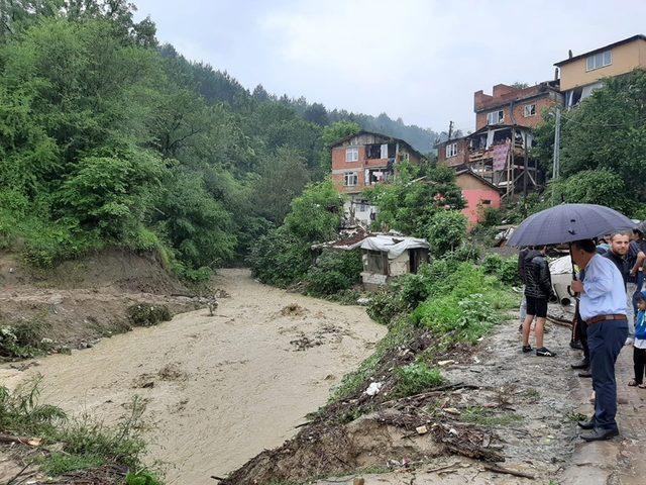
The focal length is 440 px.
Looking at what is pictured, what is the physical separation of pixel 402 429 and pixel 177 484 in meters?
3.80

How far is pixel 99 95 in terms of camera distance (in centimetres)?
2112

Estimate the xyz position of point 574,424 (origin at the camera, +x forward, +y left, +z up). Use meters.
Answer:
(4.82, -2.76, -2.00)

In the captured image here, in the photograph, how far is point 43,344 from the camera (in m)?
13.2

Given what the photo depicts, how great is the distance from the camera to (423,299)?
50.0 ft

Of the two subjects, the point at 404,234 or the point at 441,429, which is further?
the point at 404,234

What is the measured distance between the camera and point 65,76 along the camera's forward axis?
1988 cm

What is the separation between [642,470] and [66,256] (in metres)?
19.4

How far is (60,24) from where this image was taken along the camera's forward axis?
20.1 metres

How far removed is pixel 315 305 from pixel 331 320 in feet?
14.1

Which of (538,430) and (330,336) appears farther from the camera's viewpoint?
(330,336)

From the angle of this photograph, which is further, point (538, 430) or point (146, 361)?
point (146, 361)

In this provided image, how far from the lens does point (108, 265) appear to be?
19266mm

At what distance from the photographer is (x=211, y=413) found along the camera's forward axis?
9227 mm

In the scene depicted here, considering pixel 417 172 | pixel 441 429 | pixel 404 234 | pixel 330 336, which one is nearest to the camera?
pixel 441 429

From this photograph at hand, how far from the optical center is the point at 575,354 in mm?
7062

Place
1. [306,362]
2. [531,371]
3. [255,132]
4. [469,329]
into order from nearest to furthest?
1. [531,371]
2. [469,329]
3. [306,362]
4. [255,132]

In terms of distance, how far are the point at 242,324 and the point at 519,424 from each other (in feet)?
48.1

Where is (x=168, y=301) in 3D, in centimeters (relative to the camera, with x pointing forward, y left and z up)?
(1998, 704, -268)

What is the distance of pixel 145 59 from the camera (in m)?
23.2

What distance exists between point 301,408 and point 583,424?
585 cm

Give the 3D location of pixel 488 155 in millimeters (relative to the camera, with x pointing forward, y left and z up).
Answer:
(39531, -14843, 7853)

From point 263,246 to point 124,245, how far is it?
1455 cm
